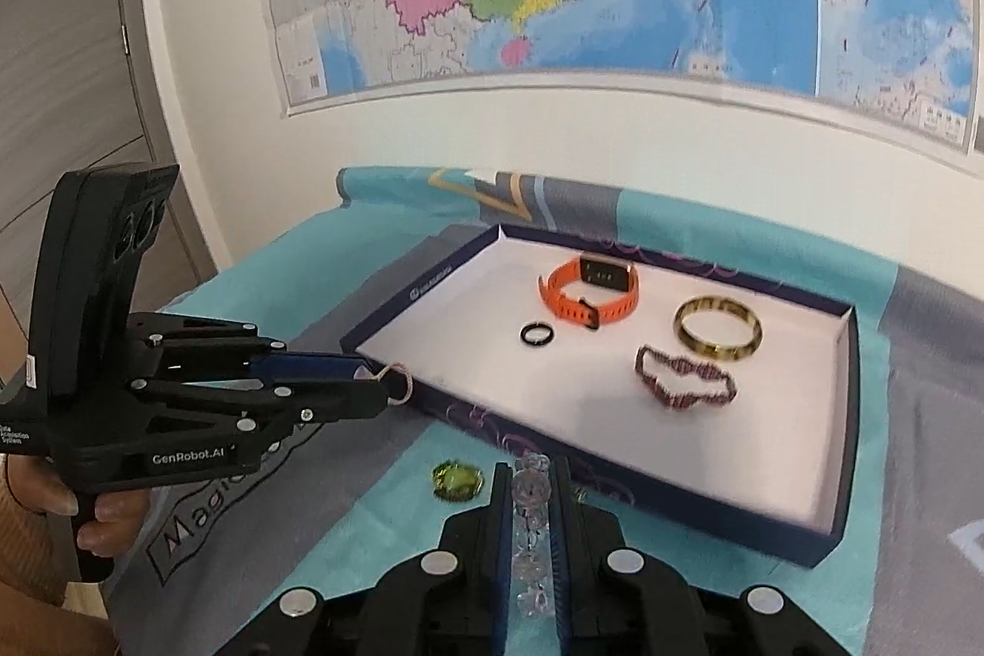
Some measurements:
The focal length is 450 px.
Which horizontal direction in the frame leads the orange watch to the box at [759, 472]?
right
Is the gripper opening of 12 cm too narrow to fit around the orange watch?
no
does moving the box at [759, 472] to the orange watch mean bringing it closer to the camera or farther from the camera?
farther
